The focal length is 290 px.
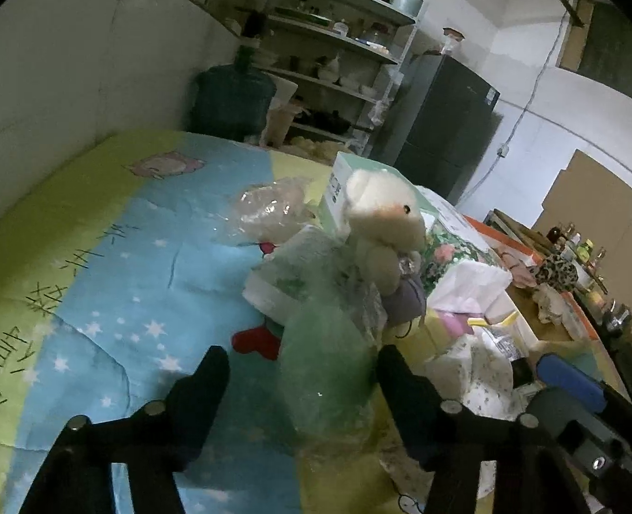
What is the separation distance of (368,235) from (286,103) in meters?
1.269

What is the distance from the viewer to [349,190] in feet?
0.452

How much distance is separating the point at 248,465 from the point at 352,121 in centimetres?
229.7

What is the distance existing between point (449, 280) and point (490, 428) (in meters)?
0.149

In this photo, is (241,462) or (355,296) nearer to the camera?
(241,462)

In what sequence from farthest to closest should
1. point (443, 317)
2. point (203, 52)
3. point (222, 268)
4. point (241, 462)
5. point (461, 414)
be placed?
point (203, 52) > point (443, 317) > point (222, 268) > point (241, 462) > point (461, 414)

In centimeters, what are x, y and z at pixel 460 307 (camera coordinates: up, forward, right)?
(-4.2, 22.2, 12.5)

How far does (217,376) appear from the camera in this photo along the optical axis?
9.1cm

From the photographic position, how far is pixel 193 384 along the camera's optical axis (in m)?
0.080

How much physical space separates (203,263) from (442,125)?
2048 mm

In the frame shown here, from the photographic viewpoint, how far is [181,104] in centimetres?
67.3

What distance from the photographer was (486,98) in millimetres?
1544

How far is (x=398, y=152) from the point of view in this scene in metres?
1.835

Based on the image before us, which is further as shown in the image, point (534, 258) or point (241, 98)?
point (241, 98)

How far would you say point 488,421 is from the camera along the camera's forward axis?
0.205ft

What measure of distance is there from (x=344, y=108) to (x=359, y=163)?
2.069 metres

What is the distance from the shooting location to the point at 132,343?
11.3 cm

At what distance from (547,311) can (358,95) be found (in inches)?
73.94

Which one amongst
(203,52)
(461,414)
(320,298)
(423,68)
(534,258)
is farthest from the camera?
(423,68)

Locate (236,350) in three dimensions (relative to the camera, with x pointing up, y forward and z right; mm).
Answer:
(-47, 134, -40)

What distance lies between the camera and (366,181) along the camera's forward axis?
13.9cm

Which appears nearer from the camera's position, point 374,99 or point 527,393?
point 527,393

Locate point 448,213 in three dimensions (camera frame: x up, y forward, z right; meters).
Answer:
(0.041, 0.243, 0.122)
